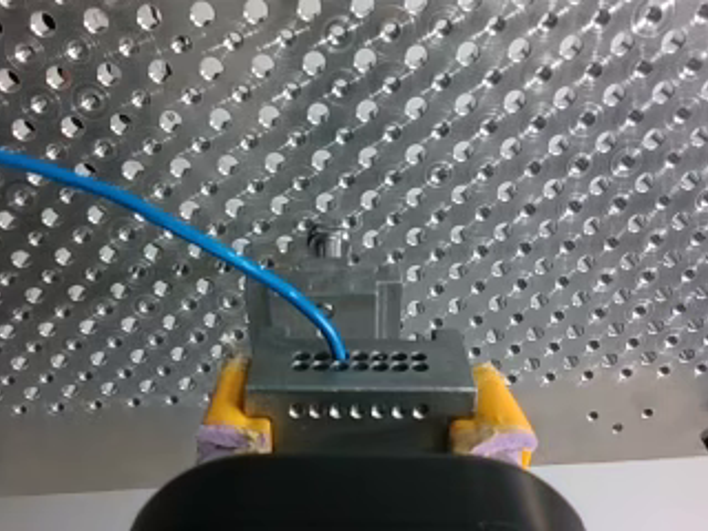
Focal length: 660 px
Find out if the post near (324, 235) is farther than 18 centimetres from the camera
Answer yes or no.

Yes.

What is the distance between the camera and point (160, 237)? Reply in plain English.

Depth: 30.1 centimetres.

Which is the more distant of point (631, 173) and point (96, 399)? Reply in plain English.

It's point (96, 399).

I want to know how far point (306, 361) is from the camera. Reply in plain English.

It's about 12.3 centimetres away.

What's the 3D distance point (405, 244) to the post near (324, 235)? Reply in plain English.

Approximately 3.9 centimetres.

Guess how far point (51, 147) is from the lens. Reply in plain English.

It's roughly 27.8 centimetres from the lens.

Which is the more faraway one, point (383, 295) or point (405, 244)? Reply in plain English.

My answer is point (405, 244).

